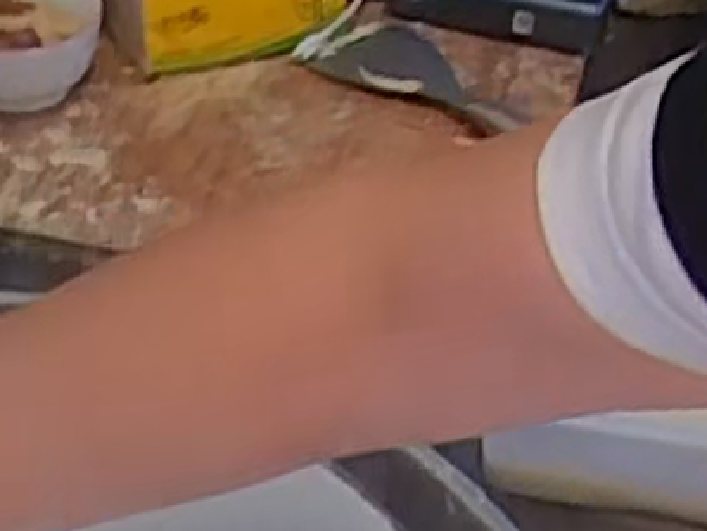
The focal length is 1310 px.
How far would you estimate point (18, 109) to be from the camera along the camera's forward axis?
88.4 centimetres

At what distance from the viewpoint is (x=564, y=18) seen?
0.97 meters

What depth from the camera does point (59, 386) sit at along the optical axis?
363 millimetres

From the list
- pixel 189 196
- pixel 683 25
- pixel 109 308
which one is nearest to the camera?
pixel 109 308

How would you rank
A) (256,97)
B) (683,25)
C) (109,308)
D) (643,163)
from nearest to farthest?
(643,163), (109,308), (256,97), (683,25)

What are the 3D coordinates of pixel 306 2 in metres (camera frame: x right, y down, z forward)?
(-0.034, -0.185, 0.939)

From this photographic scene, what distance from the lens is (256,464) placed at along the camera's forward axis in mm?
408

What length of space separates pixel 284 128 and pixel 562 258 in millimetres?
557

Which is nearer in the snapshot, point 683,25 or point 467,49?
point 467,49

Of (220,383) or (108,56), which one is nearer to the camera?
(220,383)

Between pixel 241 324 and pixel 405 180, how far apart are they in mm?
65

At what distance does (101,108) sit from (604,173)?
60.5cm

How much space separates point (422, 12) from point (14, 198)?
341 millimetres

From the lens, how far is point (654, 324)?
331 millimetres

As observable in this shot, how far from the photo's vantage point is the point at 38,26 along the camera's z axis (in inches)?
35.49

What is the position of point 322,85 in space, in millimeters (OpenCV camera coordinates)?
(-22, -125, 925)

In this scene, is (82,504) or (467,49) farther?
(467,49)

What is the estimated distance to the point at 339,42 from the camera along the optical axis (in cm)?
96.7

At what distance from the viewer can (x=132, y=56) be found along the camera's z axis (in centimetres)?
94.9

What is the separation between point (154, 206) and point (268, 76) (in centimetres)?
16.6

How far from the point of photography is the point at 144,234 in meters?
0.80

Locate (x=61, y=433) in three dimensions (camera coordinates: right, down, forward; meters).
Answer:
(-0.082, 0.047, 0.364)

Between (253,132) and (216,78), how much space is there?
6.5 centimetres
